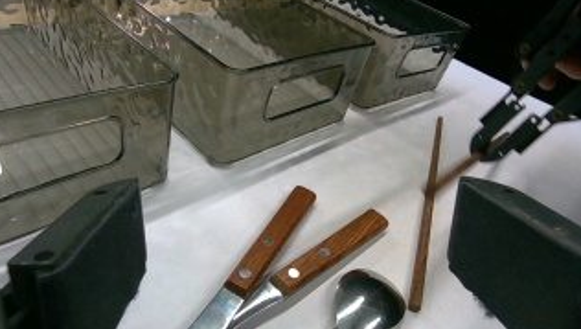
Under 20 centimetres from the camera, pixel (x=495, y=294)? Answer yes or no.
Yes
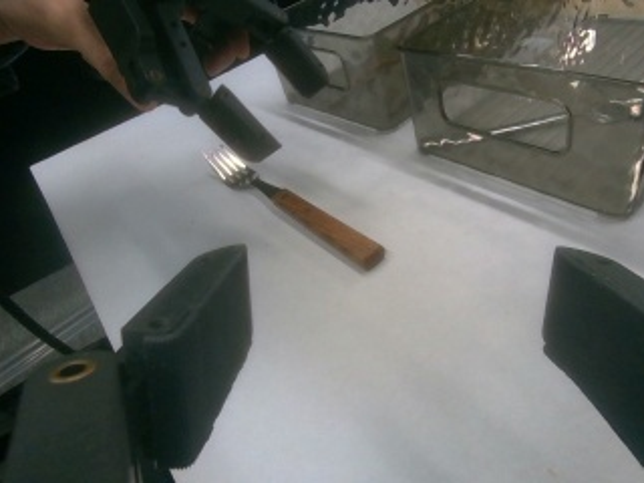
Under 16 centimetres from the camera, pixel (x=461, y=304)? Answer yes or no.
No
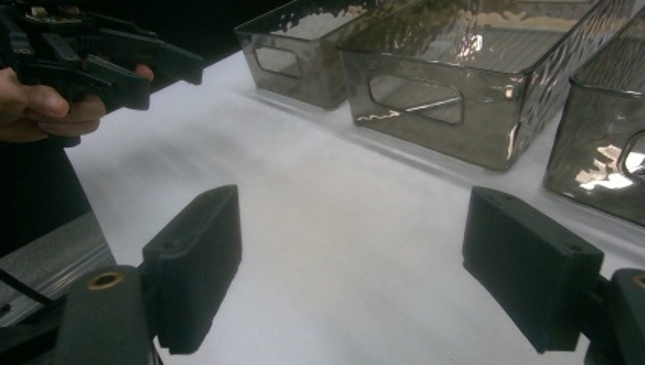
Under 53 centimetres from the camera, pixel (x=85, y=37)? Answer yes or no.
Yes
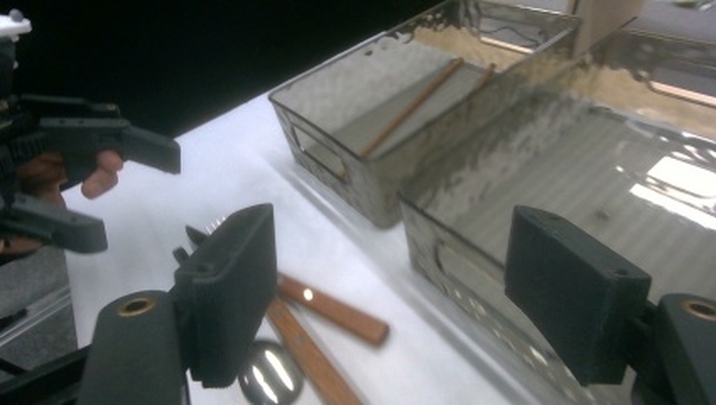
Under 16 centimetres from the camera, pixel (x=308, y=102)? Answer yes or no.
No
